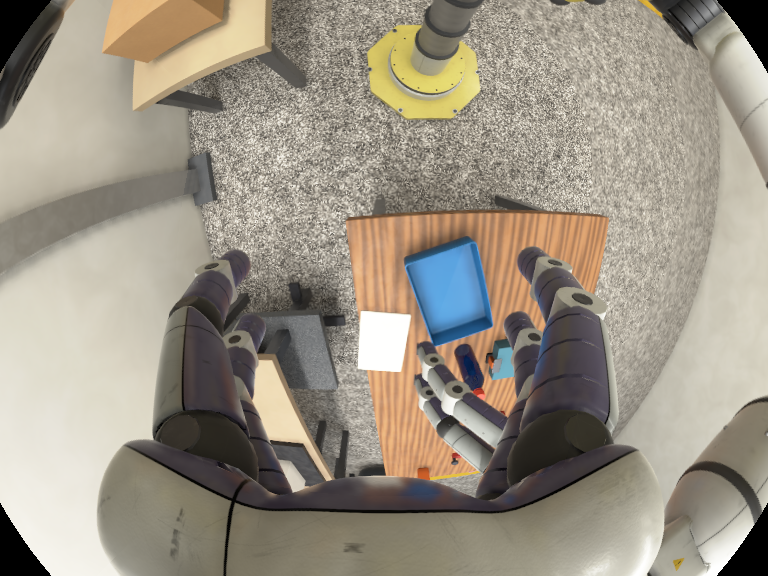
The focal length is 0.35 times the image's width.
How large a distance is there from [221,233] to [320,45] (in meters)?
1.240

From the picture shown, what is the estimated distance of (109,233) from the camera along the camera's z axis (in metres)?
0.664

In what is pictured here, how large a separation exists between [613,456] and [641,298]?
2811 millimetres

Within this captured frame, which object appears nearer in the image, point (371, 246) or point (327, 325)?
point (371, 246)

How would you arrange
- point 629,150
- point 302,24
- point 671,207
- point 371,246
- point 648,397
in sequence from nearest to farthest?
point 371,246
point 302,24
point 629,150
point 671,207
point 648,397

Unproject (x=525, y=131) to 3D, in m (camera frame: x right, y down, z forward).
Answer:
(0.786, -0.869, 1.148)

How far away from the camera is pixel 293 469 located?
125.1 cm

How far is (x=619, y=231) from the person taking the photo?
1.369 metres

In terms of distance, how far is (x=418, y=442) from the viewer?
103.8 cm

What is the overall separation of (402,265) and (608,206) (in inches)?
66.67

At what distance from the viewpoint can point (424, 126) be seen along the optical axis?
1.171 m

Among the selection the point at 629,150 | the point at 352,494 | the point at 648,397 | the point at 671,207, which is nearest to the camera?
the point at 352,494

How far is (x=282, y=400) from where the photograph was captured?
3.385 ft

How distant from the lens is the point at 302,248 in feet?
4.794

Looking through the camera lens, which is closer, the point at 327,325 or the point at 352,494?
the point at 352,494

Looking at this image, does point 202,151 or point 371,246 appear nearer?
point 371,246

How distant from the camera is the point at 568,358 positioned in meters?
0.068

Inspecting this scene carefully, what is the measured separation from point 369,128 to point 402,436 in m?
1.463

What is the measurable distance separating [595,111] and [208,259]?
266.3 cm

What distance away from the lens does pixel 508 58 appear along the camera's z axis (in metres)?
0.956

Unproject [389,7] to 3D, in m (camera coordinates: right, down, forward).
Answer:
(0.029, -1.498, 0.844)

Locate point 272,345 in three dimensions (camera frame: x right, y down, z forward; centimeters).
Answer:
(-48.4, 24.9, 106.3)

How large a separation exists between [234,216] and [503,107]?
1650mm
